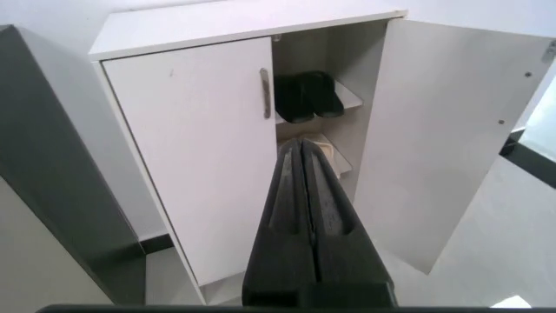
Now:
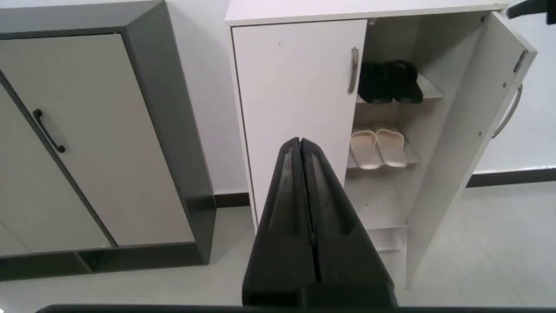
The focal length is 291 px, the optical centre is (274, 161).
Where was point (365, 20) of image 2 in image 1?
[268, 37]
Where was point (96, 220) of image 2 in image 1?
out of view
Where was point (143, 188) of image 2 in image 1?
[29, 269]
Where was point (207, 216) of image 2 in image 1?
[135, 267]
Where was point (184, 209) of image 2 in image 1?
[96, 279]
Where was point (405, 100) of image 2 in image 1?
[327, 115]
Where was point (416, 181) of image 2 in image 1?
[352, 189]
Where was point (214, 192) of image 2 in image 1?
[139, 239]
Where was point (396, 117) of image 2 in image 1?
[322, 126]
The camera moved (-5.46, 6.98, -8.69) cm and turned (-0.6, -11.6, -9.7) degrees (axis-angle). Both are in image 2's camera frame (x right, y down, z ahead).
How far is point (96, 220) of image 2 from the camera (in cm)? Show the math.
Same point in image 1: out of view, so can't triangulate
Estimated depth ≈ 90.6 cm
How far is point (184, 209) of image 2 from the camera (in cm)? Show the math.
Same point in image 1: (96, 279)
Lens distortion: small
With the camera's turn undone = (96, 279) rotated by (0.6, 11.6, 9.7) degrees = (154, 240)
Shift in y = 240 − 209 = 31 px
Pixels from centre = 240 − 161 = 79 px
Depth = (focal length × move down − pixels from centre × move ahead) / shift = (291 × 6.98 − 79 × (-8.69)) / 31 = (2031.18 − (-686.51)) / 31 = 2717.69 / 31 = 87.7 cm
